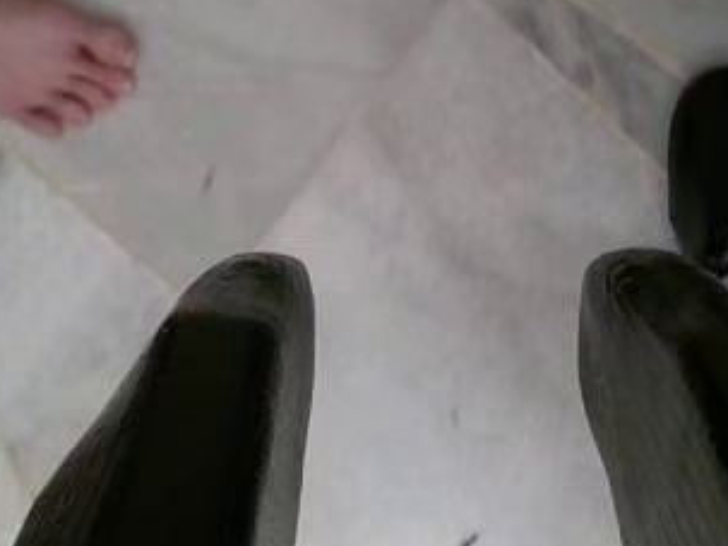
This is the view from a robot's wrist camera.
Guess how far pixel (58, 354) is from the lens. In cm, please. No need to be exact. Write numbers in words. Seventy-one centimetres
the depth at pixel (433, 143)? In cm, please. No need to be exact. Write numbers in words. Sixty-three centimetres
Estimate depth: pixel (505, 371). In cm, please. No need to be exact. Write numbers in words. Sixty-five centimetres
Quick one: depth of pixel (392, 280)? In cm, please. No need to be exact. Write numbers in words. Sixty-five centimetres
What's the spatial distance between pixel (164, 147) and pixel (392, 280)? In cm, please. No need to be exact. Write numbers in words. Eighteen centimetres
